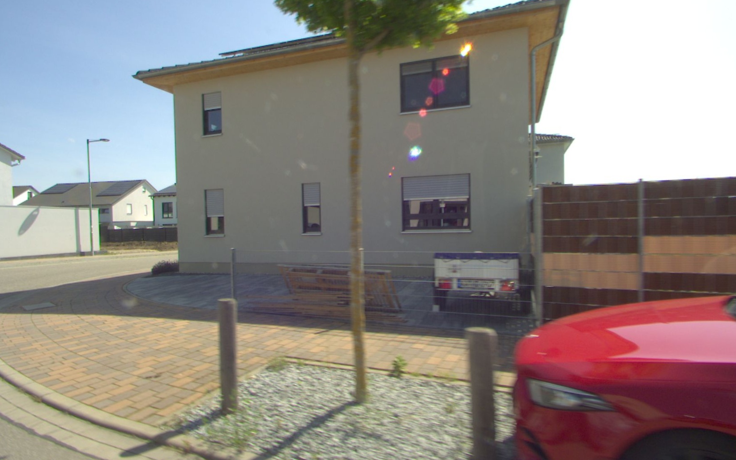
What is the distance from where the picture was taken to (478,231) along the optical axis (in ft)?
34.5

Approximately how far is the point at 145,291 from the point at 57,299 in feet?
5.87

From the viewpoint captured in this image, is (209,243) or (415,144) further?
(209,243)

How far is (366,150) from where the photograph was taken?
446 inches

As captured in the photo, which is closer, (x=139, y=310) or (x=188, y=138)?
(x=139, y=310)

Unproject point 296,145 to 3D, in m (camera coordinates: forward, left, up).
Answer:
(11.95, 1.95, 2.22)

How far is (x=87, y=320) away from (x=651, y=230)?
27.2 ft

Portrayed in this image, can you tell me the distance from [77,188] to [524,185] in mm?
71809

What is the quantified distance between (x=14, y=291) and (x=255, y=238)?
21.0ft

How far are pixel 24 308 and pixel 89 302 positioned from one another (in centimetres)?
118

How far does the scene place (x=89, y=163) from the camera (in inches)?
974

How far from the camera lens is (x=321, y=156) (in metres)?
11.8

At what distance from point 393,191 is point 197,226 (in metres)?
6.15

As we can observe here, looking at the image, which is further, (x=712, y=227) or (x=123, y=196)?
(x=123, y=196)

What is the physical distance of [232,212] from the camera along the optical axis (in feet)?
41.4

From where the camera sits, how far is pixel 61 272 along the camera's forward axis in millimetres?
15652

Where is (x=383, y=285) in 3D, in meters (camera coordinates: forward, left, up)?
(6.66, -0.23, -0.80)

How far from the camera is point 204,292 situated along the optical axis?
9.60 meters

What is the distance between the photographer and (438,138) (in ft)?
35.4

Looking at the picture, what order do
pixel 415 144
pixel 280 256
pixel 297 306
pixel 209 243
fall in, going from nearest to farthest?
pixel 297 306, pixel 415 144, pixel 280 256, pixel 209 243

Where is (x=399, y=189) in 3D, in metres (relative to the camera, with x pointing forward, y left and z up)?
(11.10, -0.78, 0.98)

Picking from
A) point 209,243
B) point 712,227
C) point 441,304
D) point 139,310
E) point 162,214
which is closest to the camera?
point 712,227

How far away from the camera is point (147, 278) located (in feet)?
42.0
